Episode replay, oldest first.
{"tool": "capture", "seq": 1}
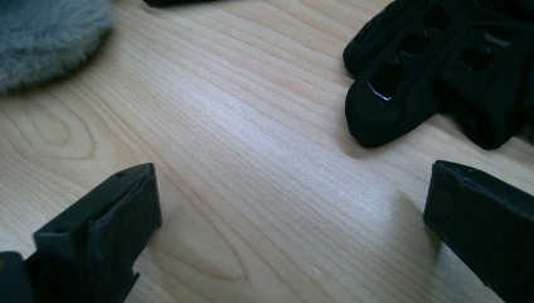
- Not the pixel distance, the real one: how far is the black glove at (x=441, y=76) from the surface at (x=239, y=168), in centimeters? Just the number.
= 8.5
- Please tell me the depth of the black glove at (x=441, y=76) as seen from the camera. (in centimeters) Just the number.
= 10.5
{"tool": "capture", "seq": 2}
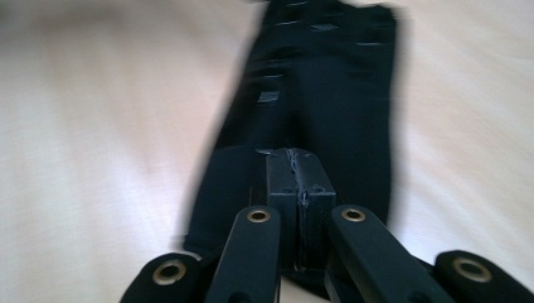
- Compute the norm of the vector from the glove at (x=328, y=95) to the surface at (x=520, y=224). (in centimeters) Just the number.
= 10.8
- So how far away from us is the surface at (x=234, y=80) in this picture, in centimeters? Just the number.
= 17.1
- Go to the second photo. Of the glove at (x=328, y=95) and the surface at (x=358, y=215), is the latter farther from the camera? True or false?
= False
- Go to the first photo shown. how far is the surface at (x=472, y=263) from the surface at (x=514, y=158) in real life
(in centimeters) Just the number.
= 6.5
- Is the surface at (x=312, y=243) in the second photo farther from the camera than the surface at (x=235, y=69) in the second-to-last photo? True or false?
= False
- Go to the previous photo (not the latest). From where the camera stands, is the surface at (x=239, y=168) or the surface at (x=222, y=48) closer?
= surface at (x=239, y=168)
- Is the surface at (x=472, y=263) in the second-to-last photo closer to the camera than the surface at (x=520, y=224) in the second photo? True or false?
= True
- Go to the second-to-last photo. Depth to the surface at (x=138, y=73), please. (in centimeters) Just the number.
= 12.6
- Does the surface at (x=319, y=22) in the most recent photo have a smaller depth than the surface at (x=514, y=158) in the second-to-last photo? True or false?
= False
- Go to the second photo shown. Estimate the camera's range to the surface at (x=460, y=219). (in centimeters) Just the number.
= 12.7
